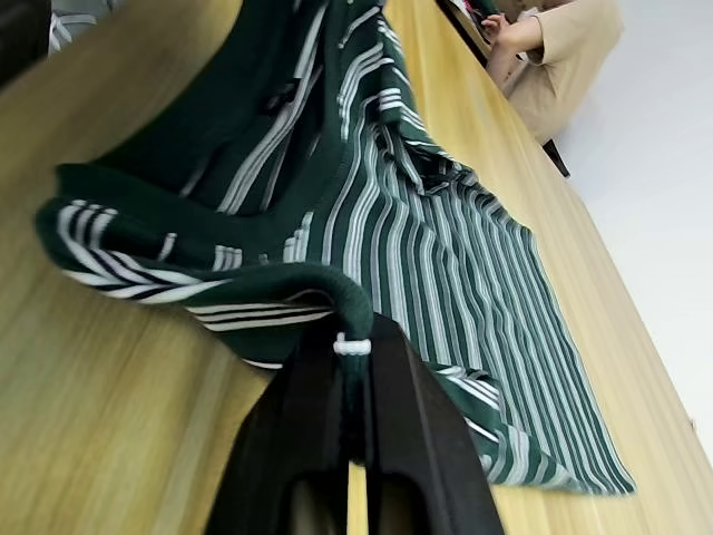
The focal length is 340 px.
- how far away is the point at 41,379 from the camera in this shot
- 10.1 centimeters.
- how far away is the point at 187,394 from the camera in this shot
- 12.5 centimeters.
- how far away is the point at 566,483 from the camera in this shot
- 25.8 centimeters.
